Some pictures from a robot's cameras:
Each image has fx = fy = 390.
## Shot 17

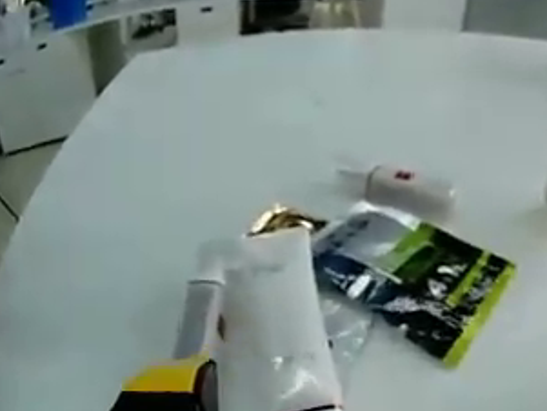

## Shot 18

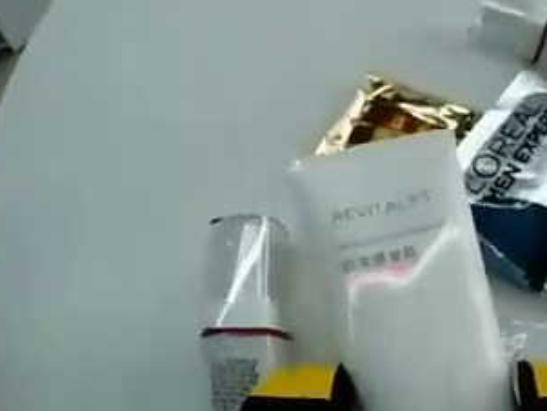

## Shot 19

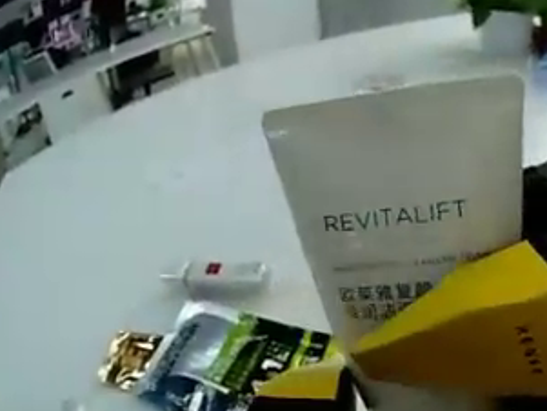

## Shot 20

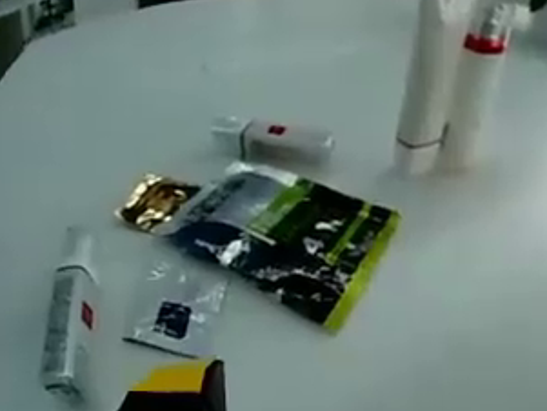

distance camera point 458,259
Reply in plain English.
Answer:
25.3 cm, roughly.
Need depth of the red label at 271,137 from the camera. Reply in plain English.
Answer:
Looks like 33.8 cm.
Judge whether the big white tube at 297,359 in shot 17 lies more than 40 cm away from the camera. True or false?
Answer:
false
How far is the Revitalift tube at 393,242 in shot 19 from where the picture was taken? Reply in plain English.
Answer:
Somewhere near 7.5 cm.
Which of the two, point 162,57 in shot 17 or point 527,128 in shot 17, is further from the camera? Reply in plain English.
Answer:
Point 162,57 in shot 17 is farther.
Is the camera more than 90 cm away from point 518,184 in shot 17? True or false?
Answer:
false
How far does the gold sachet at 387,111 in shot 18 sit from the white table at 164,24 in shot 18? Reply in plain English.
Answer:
Around 19.1 cm.
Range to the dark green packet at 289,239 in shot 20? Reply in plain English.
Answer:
Looks like 27.6 cm.
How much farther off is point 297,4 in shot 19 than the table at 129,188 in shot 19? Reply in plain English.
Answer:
Close to 205.0 cm.
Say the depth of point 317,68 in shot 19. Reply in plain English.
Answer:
Close to 92.7 cm.
